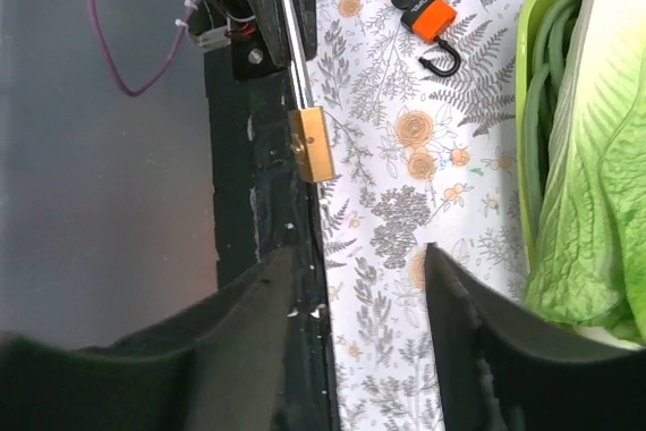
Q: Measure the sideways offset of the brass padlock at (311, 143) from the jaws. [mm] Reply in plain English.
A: 17 mm to the left.
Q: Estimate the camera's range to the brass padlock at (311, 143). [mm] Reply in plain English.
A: Its depth is about 153 mm.
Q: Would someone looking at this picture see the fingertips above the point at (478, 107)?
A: No.
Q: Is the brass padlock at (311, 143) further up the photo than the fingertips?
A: Yes.
